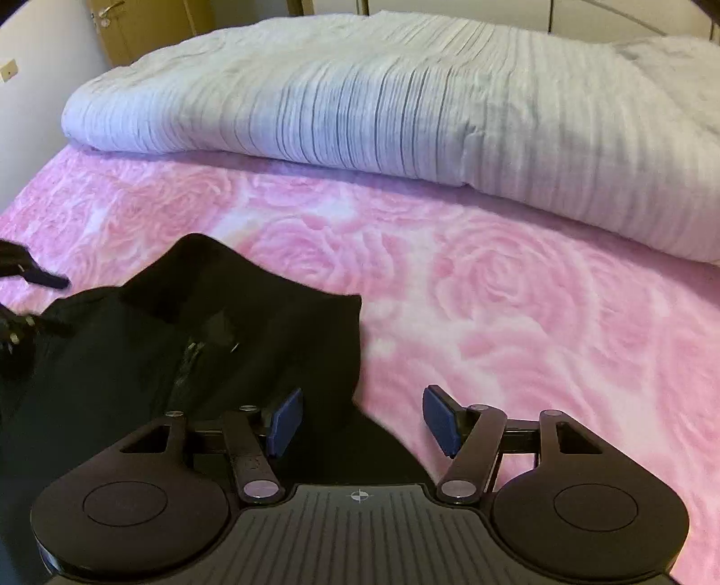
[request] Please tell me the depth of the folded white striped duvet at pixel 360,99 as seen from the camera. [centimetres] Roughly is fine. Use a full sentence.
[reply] Measured from the camera, the folded white striped duvet at pixel 360,99 is 20 cm away.
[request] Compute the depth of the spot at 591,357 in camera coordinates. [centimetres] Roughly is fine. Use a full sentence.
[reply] Relative to the camera, the spot at 591,357 sits at a depth of 15 cm.
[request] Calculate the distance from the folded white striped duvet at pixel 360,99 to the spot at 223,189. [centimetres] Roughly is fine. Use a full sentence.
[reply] A string stretched from the folded white striped duvet at pixel 360,99 to the spot at 223,189 would measure 14 cm.
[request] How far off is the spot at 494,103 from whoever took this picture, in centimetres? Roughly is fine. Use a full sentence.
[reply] Looking through the camera, the spot at 494,103 is about 17 cm away.
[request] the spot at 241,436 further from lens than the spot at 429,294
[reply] No.
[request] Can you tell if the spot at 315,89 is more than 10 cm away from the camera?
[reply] Yes.
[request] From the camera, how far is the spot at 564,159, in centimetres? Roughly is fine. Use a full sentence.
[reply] The distance from the camera to the spot at 564,159 is 17 cm.
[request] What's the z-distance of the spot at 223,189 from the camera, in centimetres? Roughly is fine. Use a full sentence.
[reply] The range from the camera to the spot at 223,189 is 26 cm.
